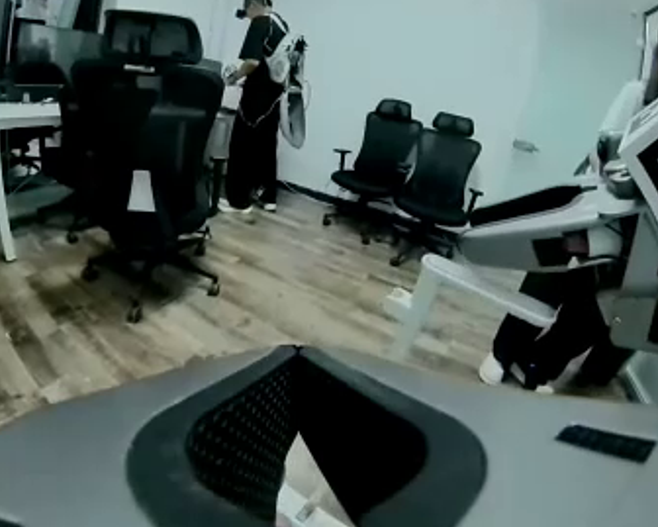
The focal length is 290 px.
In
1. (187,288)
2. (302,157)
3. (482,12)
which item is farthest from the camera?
(302,157)

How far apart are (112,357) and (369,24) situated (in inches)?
118.36

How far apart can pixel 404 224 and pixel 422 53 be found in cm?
156.9

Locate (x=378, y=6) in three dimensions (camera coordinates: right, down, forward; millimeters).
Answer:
(502, -2258, 2011)

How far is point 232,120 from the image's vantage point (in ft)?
7.159

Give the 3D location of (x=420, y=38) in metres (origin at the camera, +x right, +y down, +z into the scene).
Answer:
(0.838, -1.901, 2.038)

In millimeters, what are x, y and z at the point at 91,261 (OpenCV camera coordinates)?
(-1143, 38, 1193)

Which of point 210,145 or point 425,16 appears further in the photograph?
point 210,145

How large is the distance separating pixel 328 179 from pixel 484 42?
1.923 metres

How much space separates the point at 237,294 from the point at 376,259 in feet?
3.482

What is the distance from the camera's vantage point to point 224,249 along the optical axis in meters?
1.770

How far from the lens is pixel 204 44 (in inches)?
87.80

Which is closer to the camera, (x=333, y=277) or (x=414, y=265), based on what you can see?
(x=333, y=277)

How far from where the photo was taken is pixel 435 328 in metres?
1.567

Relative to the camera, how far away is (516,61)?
6.105 ft

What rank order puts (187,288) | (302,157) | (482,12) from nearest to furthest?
(187,288) → (482,12) → (302,157)

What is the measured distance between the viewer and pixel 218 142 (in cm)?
294.1

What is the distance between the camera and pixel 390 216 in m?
2.790

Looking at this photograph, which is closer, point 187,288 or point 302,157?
point 187,288

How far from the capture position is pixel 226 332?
1.217m

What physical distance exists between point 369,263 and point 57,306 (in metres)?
1.787

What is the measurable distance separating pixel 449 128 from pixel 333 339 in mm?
1952

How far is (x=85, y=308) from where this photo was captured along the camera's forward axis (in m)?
1.055
